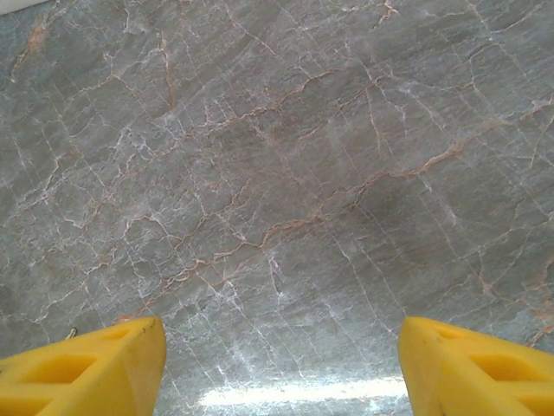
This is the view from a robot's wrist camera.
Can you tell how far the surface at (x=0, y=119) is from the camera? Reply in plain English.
The distance from the camera to the surface at (x=0, y=119) comes out to 7.8 inches.

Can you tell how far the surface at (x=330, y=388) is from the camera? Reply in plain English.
The distance from the camera to the surface at (x=330, y=388) comes out to 5.7 inches.

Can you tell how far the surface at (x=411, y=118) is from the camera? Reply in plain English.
The distance from the camera to the surface at (x=411, y=118) comes out to 5.4 inches.

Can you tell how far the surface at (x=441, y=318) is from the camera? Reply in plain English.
The distance from the camera to the surface at (x=441, y=318) comes out to 5.3 inches.

